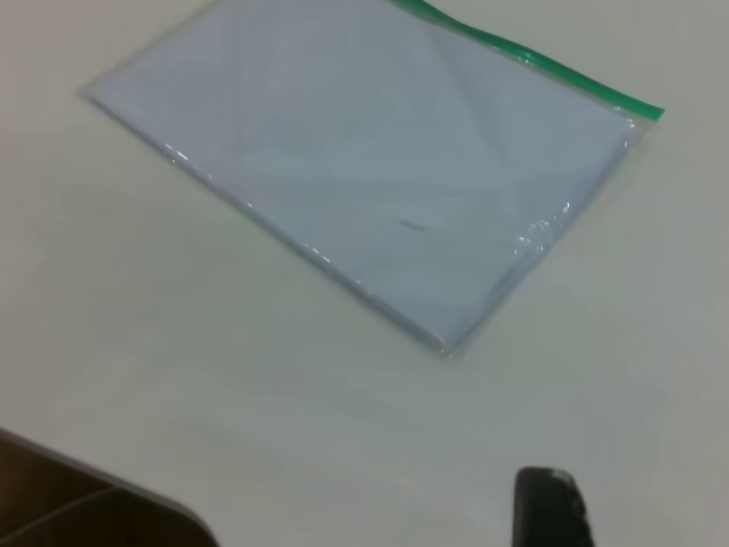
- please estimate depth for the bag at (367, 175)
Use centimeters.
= 59.1
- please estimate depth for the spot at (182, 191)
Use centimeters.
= 57.9
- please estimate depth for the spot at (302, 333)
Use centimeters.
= 52.6
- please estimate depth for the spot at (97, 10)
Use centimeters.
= 66.4
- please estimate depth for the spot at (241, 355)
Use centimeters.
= 51.7
